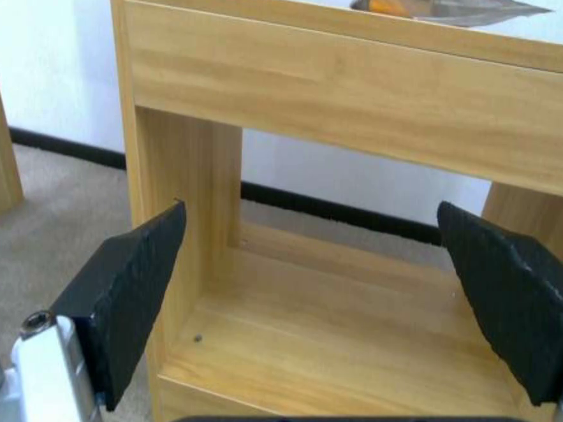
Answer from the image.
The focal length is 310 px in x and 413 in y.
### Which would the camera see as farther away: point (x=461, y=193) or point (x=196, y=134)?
point (x=461, y=193)

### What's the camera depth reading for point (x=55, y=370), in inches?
2.5

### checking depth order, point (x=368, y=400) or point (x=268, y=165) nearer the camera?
point (x=368, y=400)

